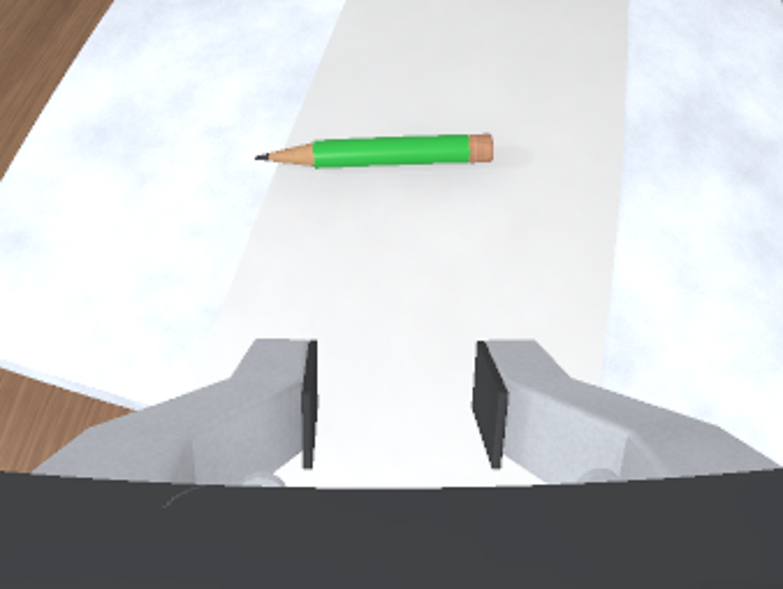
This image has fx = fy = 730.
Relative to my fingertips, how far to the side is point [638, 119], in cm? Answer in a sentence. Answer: Measured sideways from the fingers, the position of point [638, 119] is 17.4 centimeters to the right.
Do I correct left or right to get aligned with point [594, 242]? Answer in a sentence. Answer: Measured against the claw, point [594, 242] lies right.
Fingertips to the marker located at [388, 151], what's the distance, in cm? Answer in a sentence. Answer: The straight-line distance between the gripper tips and the marker located at [388, 151] is 29.6 centimeters.
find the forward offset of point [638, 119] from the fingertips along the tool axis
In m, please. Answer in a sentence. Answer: The forward offset of point [638, 119] from the gripper's fingertips along the tool axis is 0.323 meters.
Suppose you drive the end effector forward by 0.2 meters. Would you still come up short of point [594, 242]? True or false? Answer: True
